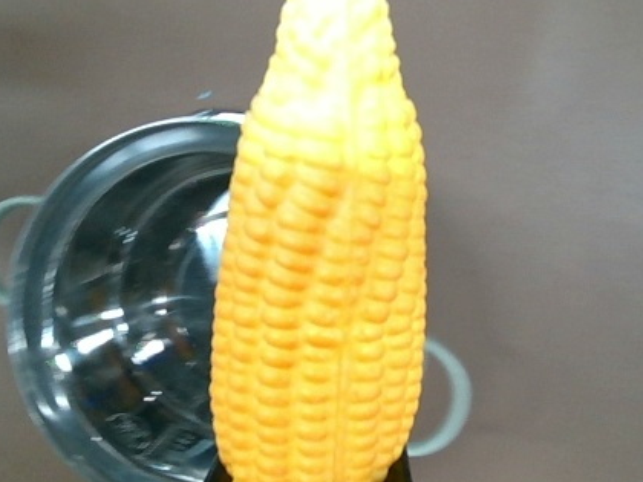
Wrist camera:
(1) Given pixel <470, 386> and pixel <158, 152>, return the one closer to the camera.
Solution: pixel <158, 152>
